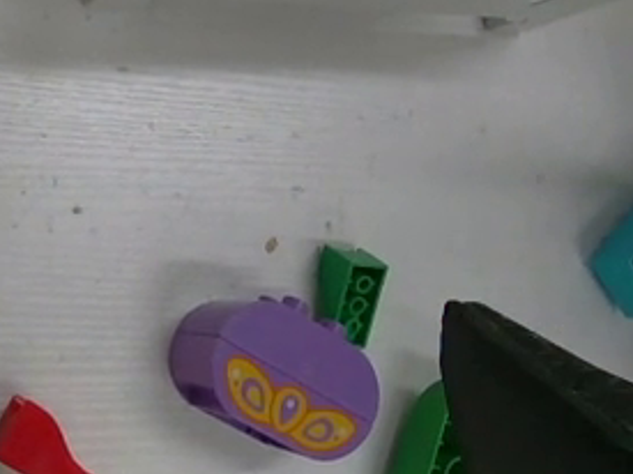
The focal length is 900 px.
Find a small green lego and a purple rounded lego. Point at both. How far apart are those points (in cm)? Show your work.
Small green lego: at (351, 274), depth ≈ 31.0 cm
Purple rounded lego: at (279, 373), depth ≈ 27.6 cm
Difference across the image ≈ 3.9 cm
Depth difference = 31.0 - 27.6 = 3.4 cm
Distance = sqrt(difference across the image^2 + depth difference^2) = sqrt(3.9^2 + 3.4^2) = 5.2 cm
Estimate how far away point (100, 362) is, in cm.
28.5
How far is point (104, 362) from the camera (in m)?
0.285
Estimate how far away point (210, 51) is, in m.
0.308
